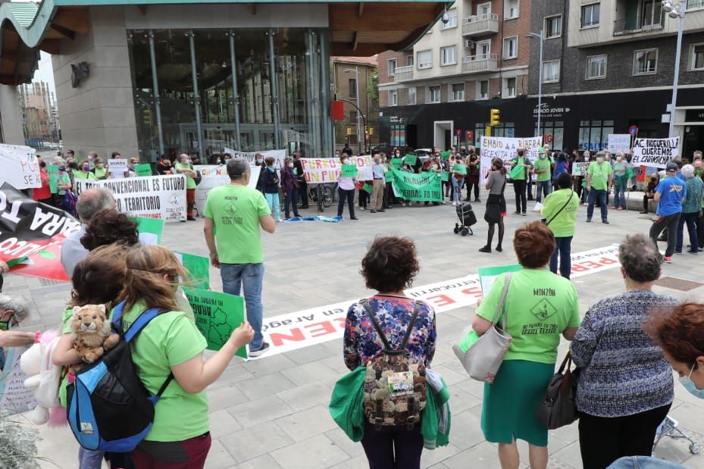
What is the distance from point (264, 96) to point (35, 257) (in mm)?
18290

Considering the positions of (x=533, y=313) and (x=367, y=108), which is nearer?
(x=533, y=313)

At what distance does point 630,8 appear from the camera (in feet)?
110

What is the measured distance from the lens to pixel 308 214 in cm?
1815

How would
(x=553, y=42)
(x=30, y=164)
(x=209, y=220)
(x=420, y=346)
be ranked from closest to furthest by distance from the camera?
1. (x=420, y=346)
2. (x=209, y=220)
3. (x=30, y=164)
4. (x=553, y=42)

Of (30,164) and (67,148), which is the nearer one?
(30,164)

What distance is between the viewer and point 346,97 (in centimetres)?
7489

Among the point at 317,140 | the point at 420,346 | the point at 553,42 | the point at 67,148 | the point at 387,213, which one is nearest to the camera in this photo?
the point at 420,346

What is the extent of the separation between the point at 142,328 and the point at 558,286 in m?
2.15

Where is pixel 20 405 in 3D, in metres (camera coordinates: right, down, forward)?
(-2.15, 1.14, 4.07)

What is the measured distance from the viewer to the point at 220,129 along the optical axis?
23.3 m

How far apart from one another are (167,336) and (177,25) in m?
21.8

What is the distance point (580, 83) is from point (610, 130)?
395 cm

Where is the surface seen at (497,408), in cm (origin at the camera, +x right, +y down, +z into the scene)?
(87, 103, 327)

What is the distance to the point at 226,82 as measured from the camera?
23.1m

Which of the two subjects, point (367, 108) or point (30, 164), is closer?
point (30, 164)

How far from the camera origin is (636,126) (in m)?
33.3

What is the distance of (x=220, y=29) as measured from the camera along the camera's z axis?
22306 mm

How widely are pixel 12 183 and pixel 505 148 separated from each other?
48.8 ft

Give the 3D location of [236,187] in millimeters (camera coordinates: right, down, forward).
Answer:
(-1116, -457, 6011)

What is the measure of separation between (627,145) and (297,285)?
2145cm

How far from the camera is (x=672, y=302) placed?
2779 millimetres

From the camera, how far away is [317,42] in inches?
888
